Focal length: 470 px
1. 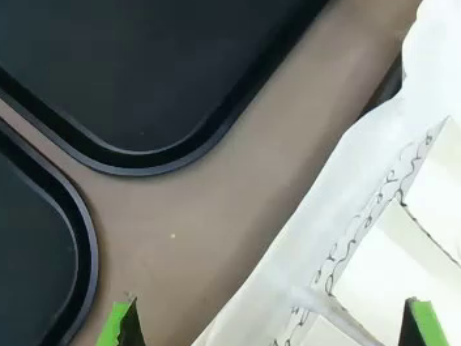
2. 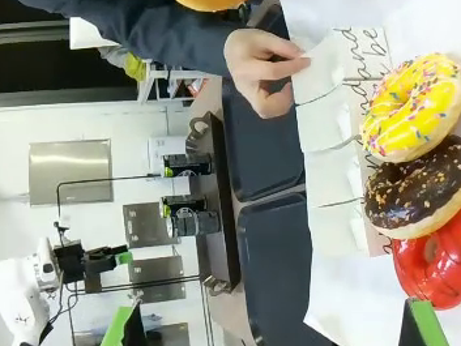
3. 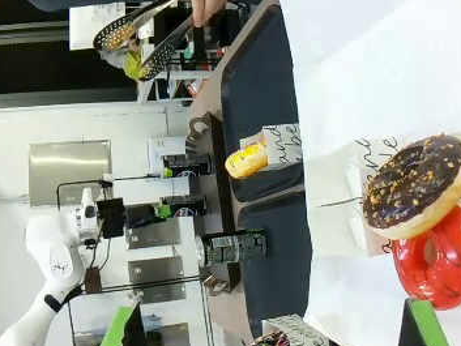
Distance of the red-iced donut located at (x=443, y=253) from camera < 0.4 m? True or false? true
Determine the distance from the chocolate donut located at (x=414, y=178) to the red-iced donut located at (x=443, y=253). 0.061 m
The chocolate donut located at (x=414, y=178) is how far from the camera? 0.314 m
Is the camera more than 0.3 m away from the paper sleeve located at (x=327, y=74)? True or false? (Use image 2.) true
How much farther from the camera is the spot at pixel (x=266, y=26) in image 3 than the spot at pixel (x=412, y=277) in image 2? 0.378 m
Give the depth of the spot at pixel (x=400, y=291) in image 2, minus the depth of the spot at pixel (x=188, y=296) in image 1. 0.160 m
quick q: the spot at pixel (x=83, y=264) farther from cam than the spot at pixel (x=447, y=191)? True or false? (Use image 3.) true
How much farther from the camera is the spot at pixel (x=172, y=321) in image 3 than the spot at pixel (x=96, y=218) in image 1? 3.616 m
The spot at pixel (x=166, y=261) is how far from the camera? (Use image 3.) 3.985 m
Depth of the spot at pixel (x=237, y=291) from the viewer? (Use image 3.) 0.977 m
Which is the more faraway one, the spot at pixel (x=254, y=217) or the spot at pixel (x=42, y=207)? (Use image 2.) the spot at pixel (x=42, y=207)
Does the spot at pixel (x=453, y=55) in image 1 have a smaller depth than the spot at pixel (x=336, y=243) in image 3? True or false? true
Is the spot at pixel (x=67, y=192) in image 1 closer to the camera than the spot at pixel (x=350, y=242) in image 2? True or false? true
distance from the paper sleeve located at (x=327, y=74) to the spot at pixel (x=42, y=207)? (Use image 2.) 3.885 m
